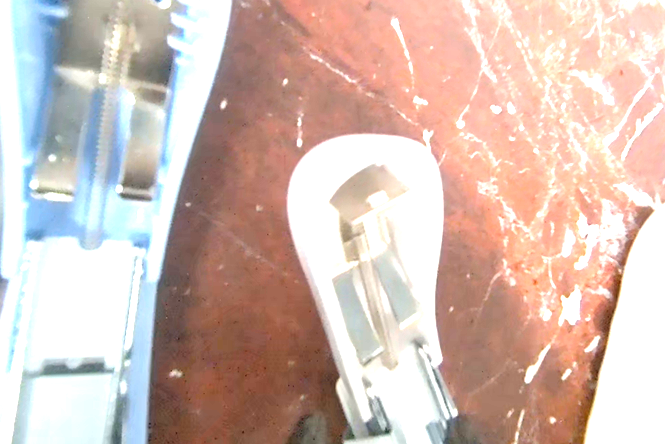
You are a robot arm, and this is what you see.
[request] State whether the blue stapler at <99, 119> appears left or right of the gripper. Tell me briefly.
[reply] Confirmed: left.
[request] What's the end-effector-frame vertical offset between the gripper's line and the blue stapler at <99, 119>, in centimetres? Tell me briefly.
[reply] Nudge it 6cm up.
